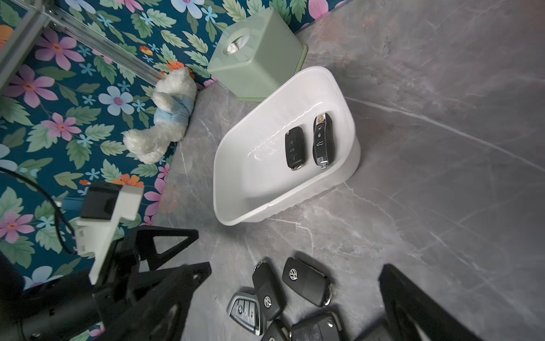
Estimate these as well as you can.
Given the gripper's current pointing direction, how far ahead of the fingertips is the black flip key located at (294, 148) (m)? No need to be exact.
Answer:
approximately 0.22 m
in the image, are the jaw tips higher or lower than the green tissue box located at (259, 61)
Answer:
lower
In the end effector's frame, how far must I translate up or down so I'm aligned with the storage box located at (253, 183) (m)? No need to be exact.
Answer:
down: 0.10 m
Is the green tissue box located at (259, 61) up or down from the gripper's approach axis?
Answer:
up
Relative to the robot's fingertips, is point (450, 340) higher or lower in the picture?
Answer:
lower
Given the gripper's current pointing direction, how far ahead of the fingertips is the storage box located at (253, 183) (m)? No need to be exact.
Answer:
approximately 0.24 m
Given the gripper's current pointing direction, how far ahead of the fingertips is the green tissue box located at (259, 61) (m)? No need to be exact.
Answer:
approximately 0.30 m
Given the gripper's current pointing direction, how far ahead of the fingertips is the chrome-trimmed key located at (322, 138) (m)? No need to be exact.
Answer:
approximately 0.20 m
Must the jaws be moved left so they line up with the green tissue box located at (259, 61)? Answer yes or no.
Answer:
yes
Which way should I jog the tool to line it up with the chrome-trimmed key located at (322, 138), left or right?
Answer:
right
